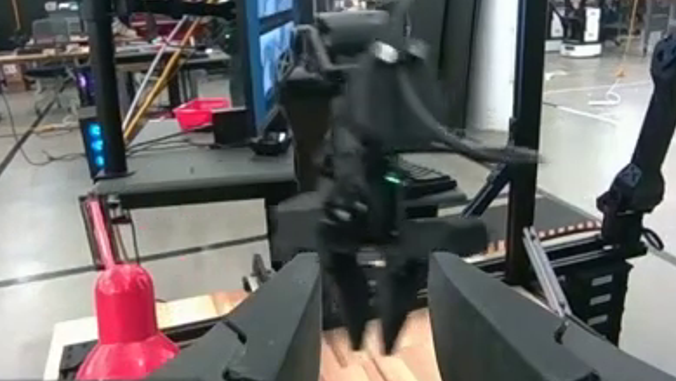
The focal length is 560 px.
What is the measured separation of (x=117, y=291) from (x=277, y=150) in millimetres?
704

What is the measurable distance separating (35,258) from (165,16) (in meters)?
2.10

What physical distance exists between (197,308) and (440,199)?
552 millimetres

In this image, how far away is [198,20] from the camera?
1231 mm

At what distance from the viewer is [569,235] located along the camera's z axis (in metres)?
1.10

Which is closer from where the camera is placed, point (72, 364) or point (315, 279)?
point (315, 279)

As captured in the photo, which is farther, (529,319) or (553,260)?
(553,260)

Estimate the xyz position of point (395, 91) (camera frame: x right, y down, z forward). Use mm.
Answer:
(38, -66, 372)

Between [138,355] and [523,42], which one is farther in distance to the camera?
[523,42]

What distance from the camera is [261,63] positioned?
3.661 ft

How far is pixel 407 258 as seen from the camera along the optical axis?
0.39 m

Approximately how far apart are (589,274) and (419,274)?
0.74 metres

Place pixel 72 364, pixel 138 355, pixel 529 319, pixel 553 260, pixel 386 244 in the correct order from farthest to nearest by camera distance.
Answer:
pixel 553 260, pixel 72 364, pixel 138 355, pixel 386 244, pixel 529 319

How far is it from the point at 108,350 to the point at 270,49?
0.80 meters

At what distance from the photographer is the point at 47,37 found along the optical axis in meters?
4.64

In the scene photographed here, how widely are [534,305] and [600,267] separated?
3.448 feet

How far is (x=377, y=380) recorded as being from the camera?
76.5cm

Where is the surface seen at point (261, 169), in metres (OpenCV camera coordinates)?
(-0.154, -0.042, 1.128)

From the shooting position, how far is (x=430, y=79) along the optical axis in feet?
1.25

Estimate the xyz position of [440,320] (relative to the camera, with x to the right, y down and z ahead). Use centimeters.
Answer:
(1.7, 2.2, 9.7)

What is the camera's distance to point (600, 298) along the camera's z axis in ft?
3.44

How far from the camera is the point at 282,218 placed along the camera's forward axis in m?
0.40

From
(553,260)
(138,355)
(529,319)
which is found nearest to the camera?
(529,319)
